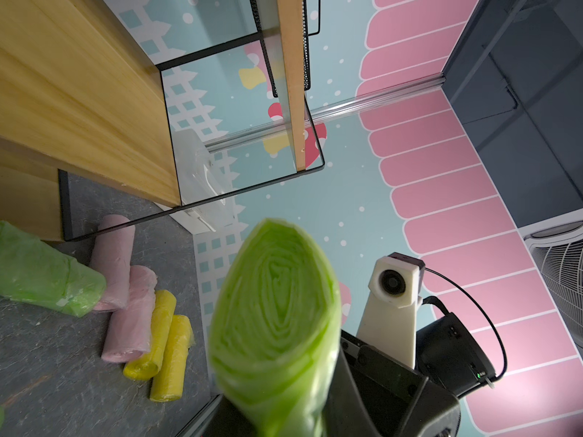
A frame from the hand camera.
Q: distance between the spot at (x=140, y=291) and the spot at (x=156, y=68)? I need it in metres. 0.318 m
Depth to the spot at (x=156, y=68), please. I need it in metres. 0.339 m
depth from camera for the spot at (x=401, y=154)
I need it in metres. 0.803 m
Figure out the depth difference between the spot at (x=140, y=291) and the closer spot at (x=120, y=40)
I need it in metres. 0.123 m
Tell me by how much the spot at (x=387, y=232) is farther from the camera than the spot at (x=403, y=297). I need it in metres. 0.542 m
